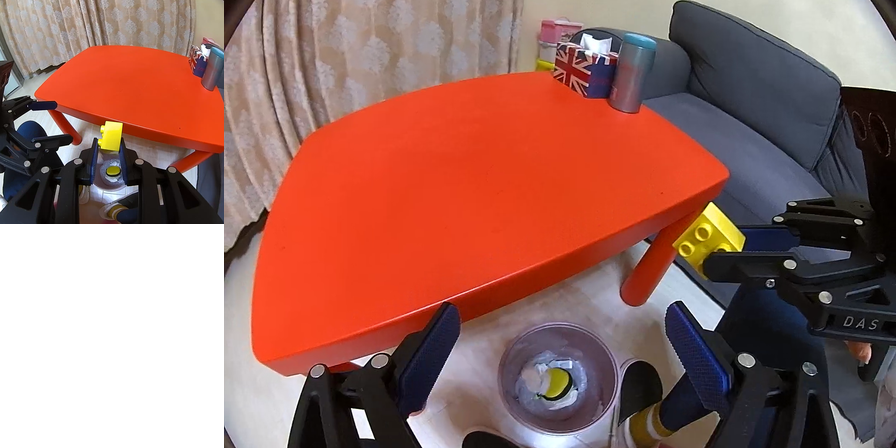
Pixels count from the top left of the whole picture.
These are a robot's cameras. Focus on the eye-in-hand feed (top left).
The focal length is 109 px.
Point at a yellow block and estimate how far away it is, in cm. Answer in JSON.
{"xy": [112, 137], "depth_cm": 11.2}
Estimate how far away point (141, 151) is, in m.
0.654
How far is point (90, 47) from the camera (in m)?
0.632
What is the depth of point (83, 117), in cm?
29.8
